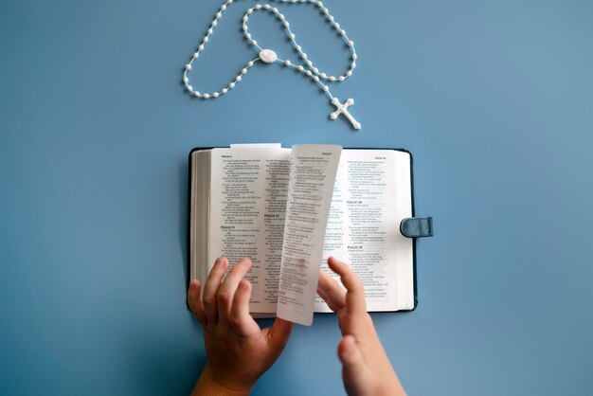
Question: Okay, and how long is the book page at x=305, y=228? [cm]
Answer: 16.3 centimetres.

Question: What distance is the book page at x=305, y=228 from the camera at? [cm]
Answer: 42.4 centimetres.

